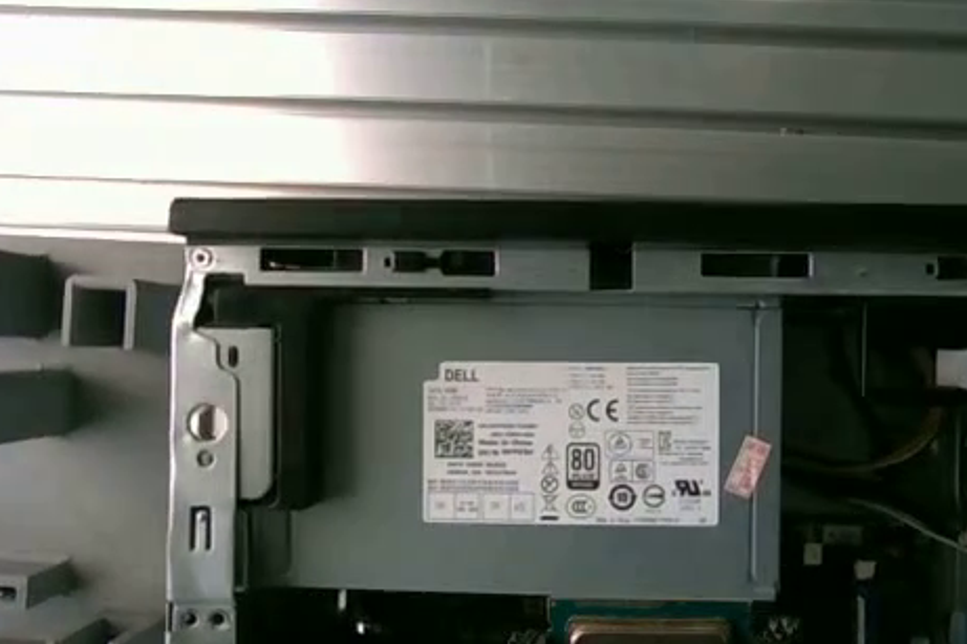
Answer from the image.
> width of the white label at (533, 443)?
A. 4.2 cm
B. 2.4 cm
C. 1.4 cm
A.
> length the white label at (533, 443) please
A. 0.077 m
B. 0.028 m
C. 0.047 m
A.
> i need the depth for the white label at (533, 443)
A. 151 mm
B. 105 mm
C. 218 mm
C.
